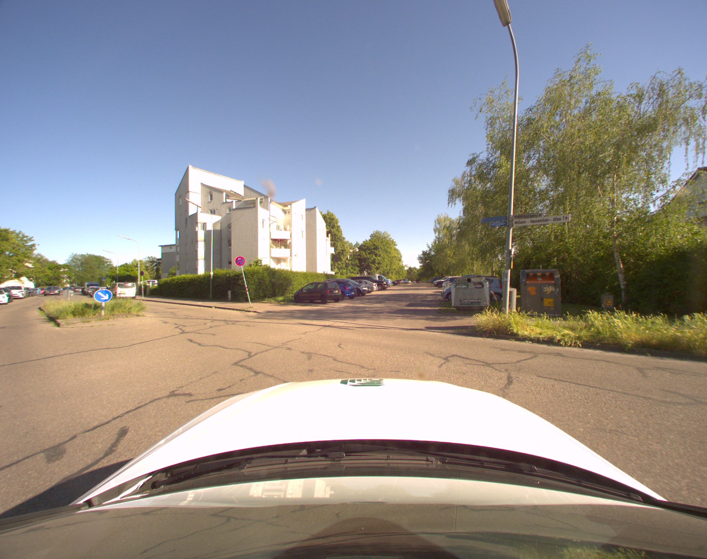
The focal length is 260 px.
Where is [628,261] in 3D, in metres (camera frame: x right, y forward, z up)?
(10.65, 10.41, 0.63)

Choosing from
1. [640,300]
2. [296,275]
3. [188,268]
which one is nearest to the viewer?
[640,300]

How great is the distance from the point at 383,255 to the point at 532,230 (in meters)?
63.7

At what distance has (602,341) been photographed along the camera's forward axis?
615 centimetres

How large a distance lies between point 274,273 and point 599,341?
2209 centimetres

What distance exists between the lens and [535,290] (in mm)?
9832

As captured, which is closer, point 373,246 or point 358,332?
point 358,332

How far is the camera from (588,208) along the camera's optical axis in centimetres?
972

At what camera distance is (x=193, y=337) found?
7716 millimetres

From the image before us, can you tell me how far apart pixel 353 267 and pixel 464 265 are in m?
39.2

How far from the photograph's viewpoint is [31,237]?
7170 cm

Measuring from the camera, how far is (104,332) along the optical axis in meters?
8.53

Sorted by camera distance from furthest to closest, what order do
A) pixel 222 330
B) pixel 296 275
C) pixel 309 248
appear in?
1. pixel 309 248
2. pixel 296 275
3. pixel 222 330

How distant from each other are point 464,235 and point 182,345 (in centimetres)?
3044

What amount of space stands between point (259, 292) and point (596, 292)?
21055mm

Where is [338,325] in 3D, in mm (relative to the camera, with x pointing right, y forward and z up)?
(-729, 9836, -1734)

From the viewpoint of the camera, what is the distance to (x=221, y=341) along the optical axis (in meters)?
6.93

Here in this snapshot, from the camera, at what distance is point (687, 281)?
27.6 feet

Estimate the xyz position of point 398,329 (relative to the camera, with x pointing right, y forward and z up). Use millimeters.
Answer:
(1348, 8844, -1683)

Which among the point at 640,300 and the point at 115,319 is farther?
the point at 115,319

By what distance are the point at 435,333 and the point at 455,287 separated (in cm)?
417

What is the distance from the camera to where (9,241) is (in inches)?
2388

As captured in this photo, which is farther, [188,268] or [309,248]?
[309,248]
